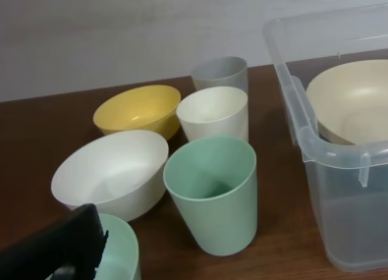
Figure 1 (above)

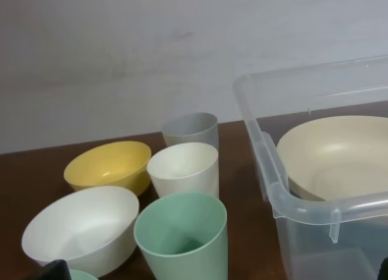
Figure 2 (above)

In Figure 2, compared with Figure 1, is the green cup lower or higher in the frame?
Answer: Lower
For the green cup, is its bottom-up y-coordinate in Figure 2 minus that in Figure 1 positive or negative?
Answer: Negative
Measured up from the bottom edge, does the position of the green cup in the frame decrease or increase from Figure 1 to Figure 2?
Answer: Decrease
